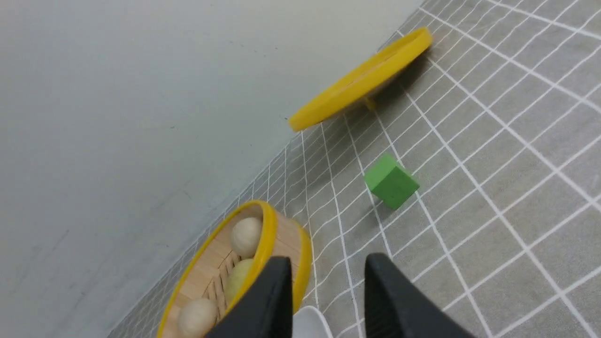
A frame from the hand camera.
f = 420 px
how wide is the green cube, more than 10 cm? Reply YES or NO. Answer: NO.
